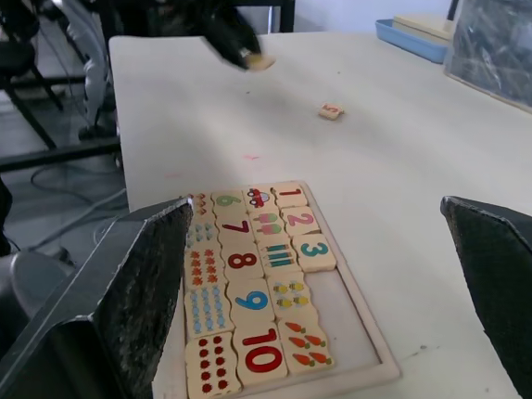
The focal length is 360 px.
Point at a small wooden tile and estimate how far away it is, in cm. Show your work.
Location: (211, 359)
Endpoints: (186, 373), (236, 363)
Span in the image = √((236 - 186)² + (373 - 363)²) = 51 px
Physical span ≈ 2.8 cm
Depth = focal length × physical span / span in the image = 360 × 2.8 / 51 = 19.8 cm
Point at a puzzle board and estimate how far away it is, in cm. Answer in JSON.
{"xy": [284, 334], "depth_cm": 22.2}
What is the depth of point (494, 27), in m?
0.559
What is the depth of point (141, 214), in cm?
7.9
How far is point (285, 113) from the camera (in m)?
0.488
